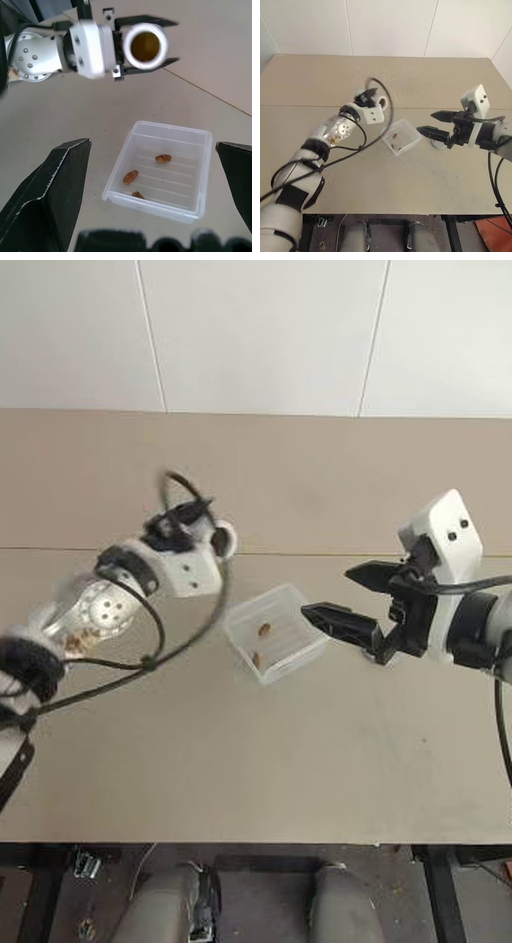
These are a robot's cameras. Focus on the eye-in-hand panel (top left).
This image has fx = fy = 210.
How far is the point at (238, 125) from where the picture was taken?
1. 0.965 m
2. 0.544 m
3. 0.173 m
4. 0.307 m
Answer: 4. 0.307 m
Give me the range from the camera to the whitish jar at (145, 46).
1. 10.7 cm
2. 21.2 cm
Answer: 2. 21.2 cm
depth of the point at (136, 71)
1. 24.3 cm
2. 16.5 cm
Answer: 1. 24.3 cm
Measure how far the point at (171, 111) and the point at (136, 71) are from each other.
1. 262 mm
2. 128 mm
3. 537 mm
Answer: 2. 128 mm
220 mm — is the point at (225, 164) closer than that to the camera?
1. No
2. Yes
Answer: 2. Yes
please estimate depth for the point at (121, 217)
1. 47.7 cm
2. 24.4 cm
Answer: 2. 24.4 cm
